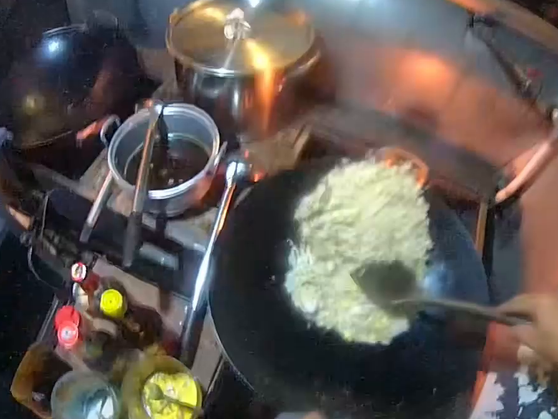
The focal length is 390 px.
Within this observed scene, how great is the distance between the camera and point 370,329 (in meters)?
0.668

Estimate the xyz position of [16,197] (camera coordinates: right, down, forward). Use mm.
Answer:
(-723, -46, 879)

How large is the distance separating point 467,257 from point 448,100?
0.418 m

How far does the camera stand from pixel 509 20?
708 mm

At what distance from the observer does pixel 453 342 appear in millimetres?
642

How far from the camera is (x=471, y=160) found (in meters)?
0.920

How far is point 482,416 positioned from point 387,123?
700mm

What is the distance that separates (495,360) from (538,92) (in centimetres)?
62.0

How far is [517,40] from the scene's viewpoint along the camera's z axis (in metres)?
0.713

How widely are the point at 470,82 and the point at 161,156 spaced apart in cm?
72.2

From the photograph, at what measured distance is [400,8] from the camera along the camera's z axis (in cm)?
77.7

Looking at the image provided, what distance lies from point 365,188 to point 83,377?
2.098ft

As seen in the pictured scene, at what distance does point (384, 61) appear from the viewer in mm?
839

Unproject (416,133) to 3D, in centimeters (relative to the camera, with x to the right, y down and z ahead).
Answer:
(34.0, -19.7, 92.1)

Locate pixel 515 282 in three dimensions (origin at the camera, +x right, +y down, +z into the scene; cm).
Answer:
(60.9, 18.5, 85.6)

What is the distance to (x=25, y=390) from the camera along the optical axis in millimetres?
536

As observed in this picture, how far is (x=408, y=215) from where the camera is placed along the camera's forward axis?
665mm
